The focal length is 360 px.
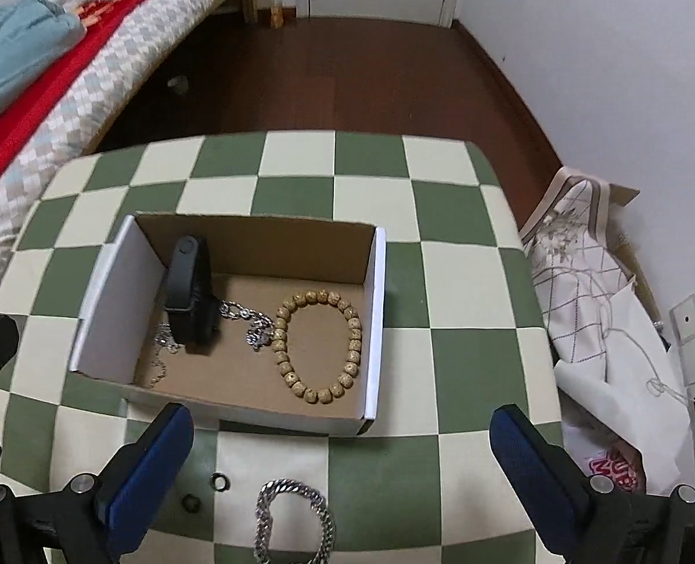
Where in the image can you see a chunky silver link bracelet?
(294,528)

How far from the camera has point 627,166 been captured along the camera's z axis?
0.673m

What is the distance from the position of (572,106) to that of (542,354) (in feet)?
3.402

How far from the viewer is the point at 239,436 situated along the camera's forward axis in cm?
21.8

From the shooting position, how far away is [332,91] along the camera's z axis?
1.220 m

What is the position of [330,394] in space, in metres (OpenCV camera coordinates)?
(-0.011, 0.074, 0.230)

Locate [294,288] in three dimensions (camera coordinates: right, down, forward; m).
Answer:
(-0.041, 0.005, 0.276)

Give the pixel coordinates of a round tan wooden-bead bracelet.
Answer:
[320,346]

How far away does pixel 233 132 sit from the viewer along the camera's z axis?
1068 mm

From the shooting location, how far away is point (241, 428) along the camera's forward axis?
22.0cm

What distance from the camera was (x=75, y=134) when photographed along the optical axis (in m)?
0.426

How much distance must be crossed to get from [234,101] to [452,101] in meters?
0.830

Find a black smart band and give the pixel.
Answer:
[193,293]

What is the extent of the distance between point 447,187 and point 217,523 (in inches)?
13.92

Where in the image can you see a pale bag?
(593,282)

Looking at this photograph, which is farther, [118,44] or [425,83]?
[425,83]

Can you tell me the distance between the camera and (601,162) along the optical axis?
2.559 ft

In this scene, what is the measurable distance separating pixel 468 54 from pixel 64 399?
6.847ft

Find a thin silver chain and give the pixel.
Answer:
[242, 317]

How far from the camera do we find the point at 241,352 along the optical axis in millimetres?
247

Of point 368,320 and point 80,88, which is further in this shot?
point 80,88
